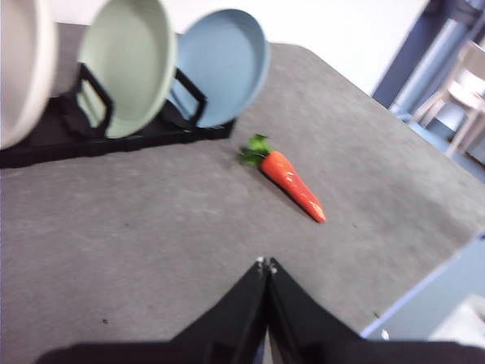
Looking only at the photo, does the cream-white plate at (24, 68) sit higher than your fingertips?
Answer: Yes.
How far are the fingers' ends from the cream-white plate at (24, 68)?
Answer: Close to 40.6 centimetres.
